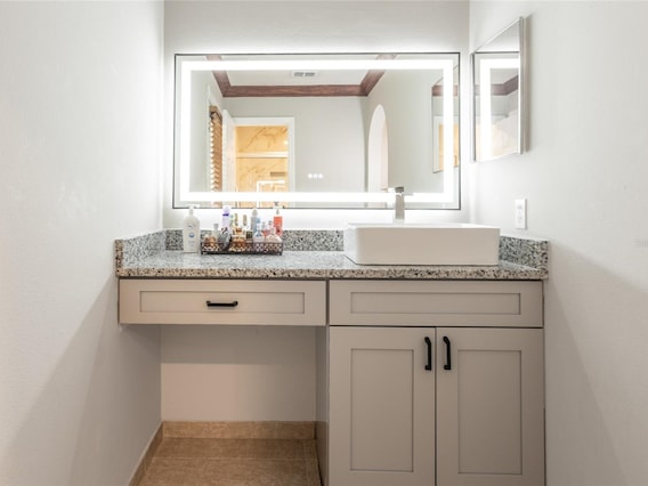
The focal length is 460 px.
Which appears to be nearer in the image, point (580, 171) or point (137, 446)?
point (580, 171)

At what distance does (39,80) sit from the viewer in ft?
3.35

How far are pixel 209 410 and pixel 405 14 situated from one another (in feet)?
6.83

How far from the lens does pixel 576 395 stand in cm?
139

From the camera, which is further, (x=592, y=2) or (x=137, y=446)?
(x=137, y=446)

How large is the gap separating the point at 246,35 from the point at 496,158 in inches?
49.8

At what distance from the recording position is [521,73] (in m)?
1.65

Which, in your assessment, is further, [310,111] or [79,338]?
[310,111]

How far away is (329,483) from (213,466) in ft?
2.03

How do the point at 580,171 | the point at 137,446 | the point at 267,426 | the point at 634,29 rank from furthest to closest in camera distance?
the point at 267,426
the point at 137,446
the point at 580,171
the point at 634,29

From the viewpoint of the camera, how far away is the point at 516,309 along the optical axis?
5.08ft

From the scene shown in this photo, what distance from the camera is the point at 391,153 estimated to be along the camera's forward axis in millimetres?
2195

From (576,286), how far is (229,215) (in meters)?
1.38

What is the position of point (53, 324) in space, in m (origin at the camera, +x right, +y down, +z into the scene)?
(-0.65, 0.20, 1.09)

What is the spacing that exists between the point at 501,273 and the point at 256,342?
115cm

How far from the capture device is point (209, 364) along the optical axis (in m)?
2.13

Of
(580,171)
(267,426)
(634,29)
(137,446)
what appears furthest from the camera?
(267,426)

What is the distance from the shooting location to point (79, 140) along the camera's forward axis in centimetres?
122

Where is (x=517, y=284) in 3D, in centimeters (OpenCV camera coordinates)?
(64, 14, 155)

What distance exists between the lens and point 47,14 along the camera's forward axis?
1049 millimetres

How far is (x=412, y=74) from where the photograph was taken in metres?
2.19

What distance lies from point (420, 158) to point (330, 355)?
1.12m

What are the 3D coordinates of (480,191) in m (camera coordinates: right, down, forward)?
(0.71, -0.23, 2.09)
